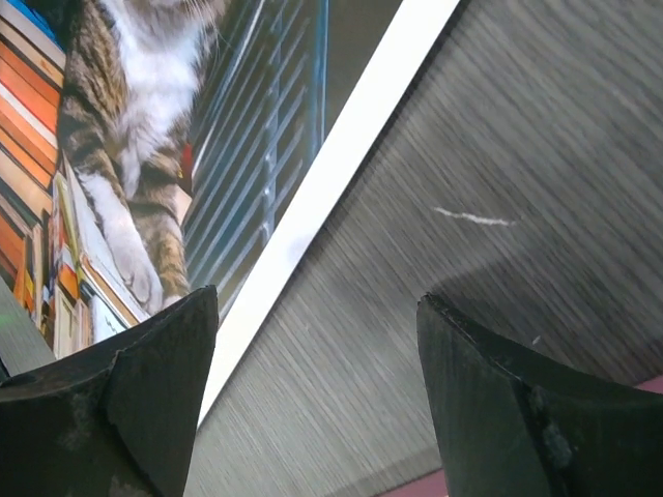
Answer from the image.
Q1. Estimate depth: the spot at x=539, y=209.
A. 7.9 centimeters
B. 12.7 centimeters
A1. B

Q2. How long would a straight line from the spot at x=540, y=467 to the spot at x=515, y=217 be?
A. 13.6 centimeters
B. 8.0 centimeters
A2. B

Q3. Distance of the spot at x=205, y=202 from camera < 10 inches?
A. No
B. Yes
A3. B

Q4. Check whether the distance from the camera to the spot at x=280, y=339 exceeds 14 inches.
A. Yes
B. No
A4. B

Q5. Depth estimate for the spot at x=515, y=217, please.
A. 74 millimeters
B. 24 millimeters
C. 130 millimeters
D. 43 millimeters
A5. C

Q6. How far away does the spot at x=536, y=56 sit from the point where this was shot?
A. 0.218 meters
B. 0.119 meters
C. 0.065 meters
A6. B

